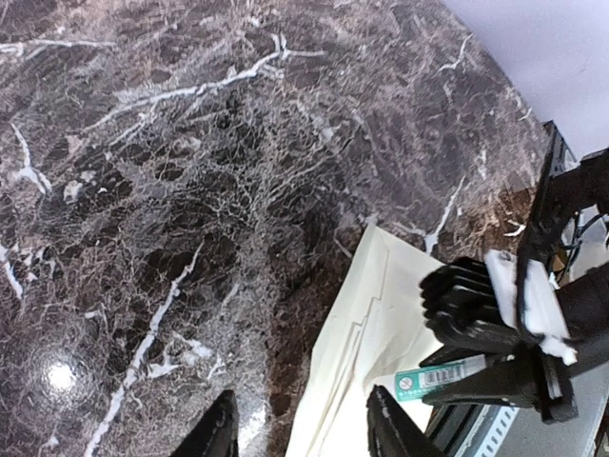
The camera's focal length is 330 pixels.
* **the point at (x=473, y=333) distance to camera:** 109 mm
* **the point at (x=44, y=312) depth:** 159 mm
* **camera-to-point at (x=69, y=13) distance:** 203 mm
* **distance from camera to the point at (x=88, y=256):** 178 mm
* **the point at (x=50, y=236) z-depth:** 171 mm
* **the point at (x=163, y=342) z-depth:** 184 mm
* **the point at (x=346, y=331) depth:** 226 mm
